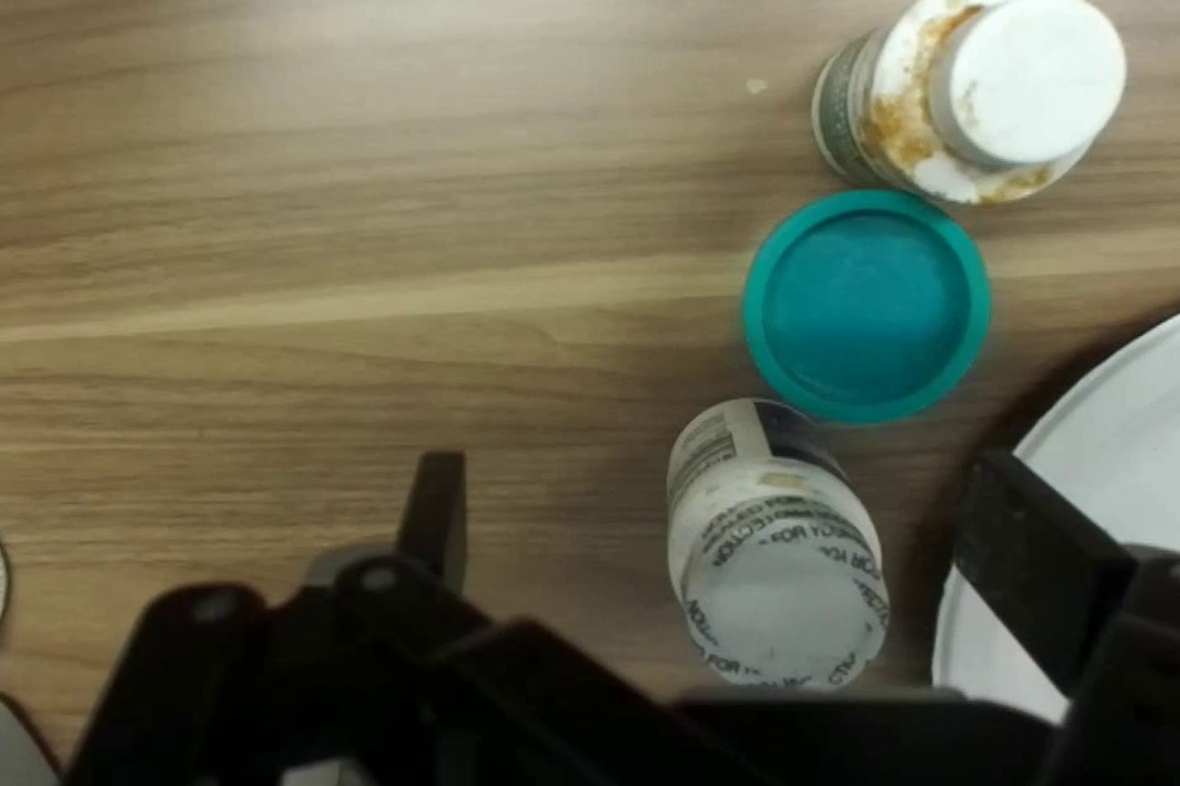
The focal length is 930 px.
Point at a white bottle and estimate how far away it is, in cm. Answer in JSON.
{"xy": [967, 100], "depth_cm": 14.9}
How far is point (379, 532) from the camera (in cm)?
28.5
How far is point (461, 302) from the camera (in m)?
0.266
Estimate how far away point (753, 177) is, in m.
0.248
